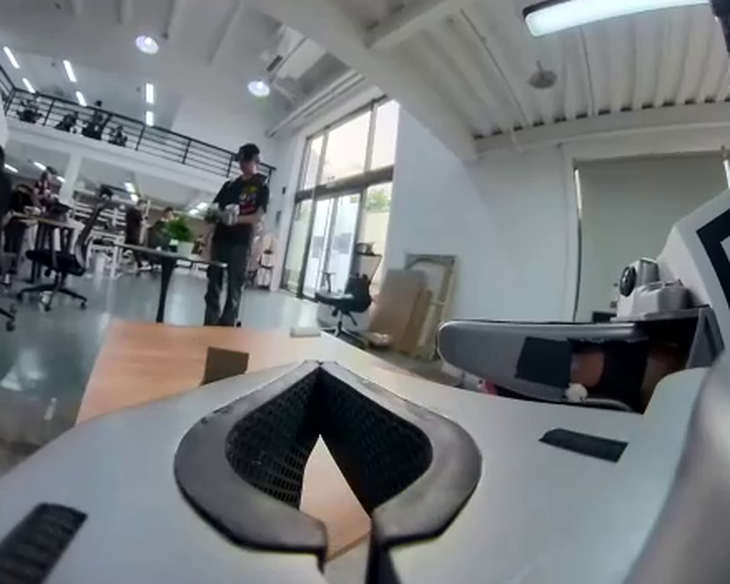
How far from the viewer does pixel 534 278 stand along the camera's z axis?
7.984 ft

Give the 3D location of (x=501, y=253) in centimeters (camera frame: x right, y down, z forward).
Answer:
(149.7, -36.8, 265.9)

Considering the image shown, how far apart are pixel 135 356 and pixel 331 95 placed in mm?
5668

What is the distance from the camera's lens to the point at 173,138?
13.990 ft

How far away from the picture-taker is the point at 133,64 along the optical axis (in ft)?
9.265

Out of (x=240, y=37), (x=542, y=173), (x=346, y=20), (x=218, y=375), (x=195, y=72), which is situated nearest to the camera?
(x=218, y=375)

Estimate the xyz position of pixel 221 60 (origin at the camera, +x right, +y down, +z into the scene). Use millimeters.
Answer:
(-3224, -5449, 3732)

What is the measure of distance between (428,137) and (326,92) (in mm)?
2656

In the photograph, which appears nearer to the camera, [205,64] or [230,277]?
[230,277]

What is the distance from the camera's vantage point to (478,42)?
1254 mm

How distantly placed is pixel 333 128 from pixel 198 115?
142.09 inches

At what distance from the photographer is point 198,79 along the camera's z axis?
397.6 cm

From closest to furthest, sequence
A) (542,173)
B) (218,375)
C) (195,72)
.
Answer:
(218,375) → (542,173) → (195,72)

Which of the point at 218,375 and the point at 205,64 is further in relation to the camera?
the point at 205,64

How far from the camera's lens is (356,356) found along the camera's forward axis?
1.107 metres

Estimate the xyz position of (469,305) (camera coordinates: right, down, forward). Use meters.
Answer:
(1.185, 0.172, 2.880)

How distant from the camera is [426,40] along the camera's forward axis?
1.320 m

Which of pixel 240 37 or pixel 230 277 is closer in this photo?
pixel 230 277

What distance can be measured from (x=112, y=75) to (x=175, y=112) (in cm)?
213.0

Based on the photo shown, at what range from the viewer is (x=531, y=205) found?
242.9 centimetres

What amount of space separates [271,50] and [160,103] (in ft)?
12.470

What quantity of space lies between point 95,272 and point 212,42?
5.596m

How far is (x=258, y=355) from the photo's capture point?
34.00 inches
